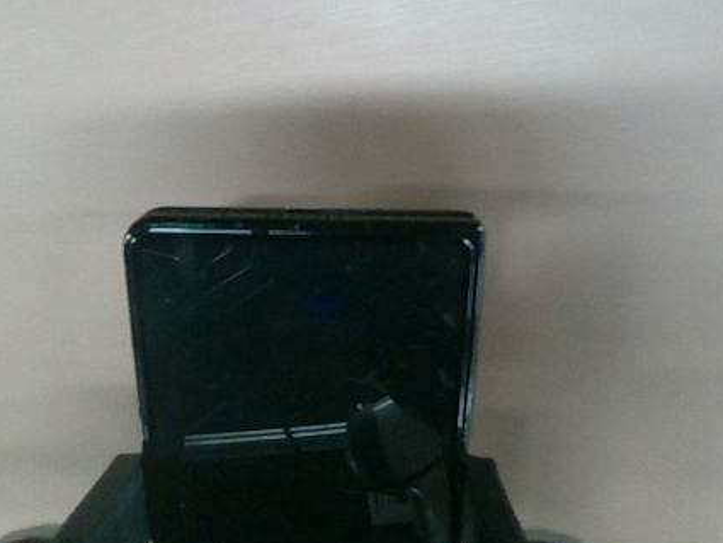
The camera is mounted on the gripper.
Query: the depth at the phone near (303, 411)?
Result: 13.9 centimeters
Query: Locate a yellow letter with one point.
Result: can't see any yellow letter
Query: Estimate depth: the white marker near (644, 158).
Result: white marker not visible
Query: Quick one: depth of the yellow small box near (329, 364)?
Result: not in this picture
